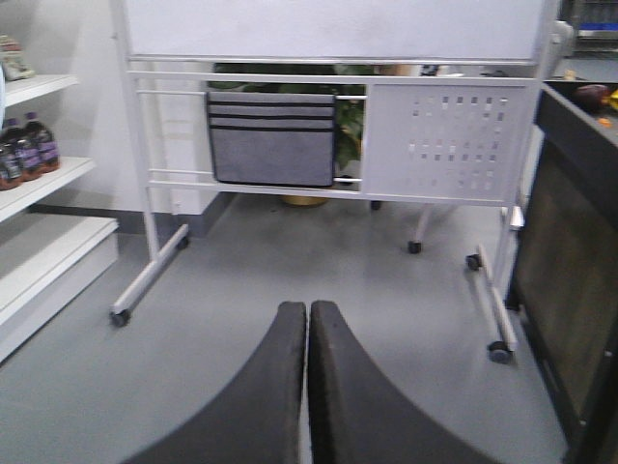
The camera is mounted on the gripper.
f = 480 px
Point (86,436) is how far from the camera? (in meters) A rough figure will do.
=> Relative to the camera, point (86,436) sits at a depth of 1.2 m.
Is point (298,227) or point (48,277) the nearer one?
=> In the comparison between point (298,227) and point (48,277), the closer to the camera is point (48,277).
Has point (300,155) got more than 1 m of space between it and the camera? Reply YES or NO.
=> YES
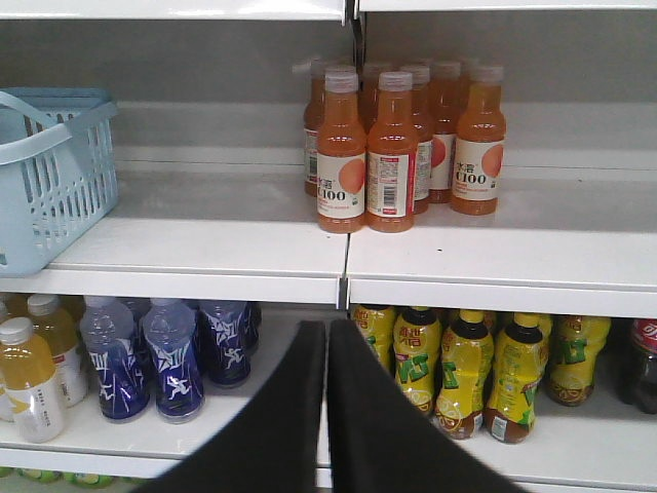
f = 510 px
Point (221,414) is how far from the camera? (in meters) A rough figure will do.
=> Relative to the camera, point (221,414) sits at a depth of 0.8 m.
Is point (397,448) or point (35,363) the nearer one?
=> In the comparison between point (397,448) and point (35,363), the closer to the camera is point (397,448).
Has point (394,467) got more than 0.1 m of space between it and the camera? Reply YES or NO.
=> NO
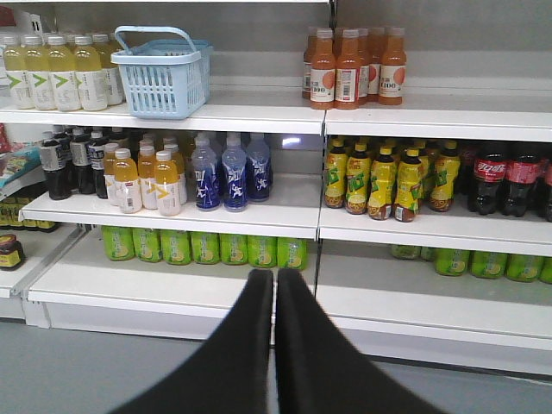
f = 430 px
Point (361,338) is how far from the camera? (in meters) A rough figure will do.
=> Relative to the camera, point (361,338) sits at a depth of 1.2 m.
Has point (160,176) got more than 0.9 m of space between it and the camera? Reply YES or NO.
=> YES
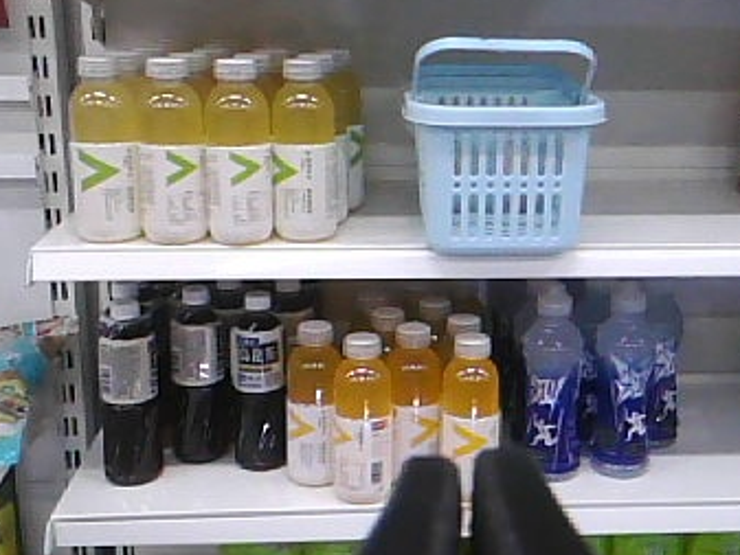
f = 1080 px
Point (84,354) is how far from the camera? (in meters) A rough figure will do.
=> Relative to the camera, point (84,354) sits at a depth of 1.5 m.
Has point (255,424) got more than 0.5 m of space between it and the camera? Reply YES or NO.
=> YES
